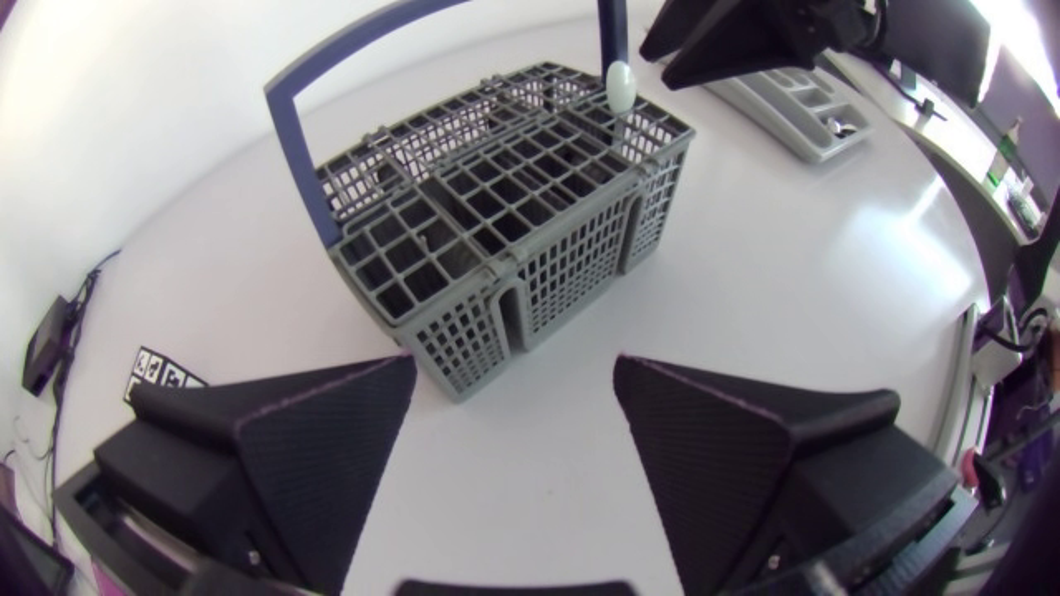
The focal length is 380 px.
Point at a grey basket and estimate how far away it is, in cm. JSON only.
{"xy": [499, 197], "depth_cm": 18.2}
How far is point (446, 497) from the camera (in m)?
0.205
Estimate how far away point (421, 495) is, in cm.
20.6
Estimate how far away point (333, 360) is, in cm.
26.7
